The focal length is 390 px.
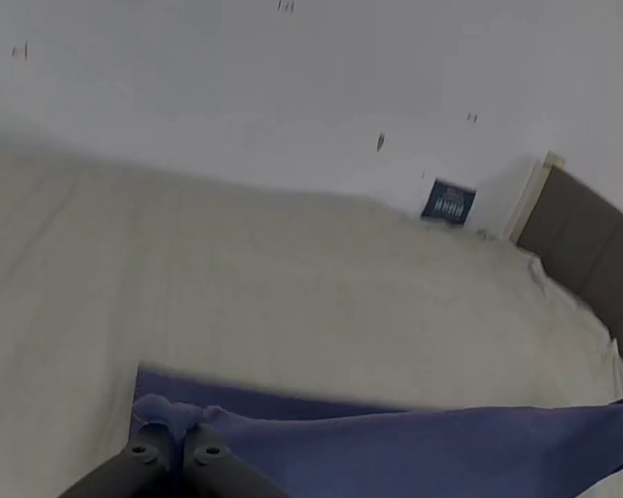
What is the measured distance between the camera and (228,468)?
8.1 cm

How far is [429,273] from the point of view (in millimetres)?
842

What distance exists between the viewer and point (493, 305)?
2.664 ft

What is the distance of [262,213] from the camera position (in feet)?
2.801

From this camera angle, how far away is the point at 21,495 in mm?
220

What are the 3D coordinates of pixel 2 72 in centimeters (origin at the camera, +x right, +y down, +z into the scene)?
(-74.9, -47.7, 70.9)

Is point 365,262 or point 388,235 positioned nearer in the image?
point 365,262

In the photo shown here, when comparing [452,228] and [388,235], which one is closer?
[388,235]

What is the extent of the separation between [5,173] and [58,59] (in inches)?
13.11

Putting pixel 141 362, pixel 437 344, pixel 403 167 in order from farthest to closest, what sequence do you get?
pixel 403 167 → pixel 437 344 → pixel 141 362

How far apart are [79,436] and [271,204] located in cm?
68.8

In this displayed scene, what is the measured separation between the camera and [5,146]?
0.807m

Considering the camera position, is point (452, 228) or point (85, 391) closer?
point (85, 391)

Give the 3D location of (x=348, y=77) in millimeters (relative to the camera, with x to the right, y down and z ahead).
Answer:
(117, -437, 968)

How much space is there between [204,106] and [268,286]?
0.551m

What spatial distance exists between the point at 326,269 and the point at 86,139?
2.293ft

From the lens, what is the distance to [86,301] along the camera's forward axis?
17.25 inches

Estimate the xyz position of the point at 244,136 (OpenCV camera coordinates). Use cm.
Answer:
(-16.4, -29.3, 98.3)

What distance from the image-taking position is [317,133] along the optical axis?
3.372 feet

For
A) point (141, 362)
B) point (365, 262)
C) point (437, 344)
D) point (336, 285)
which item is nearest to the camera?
point (141, 362)

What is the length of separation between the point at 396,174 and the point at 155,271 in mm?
813

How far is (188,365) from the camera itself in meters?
0.423

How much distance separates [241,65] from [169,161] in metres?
0.315
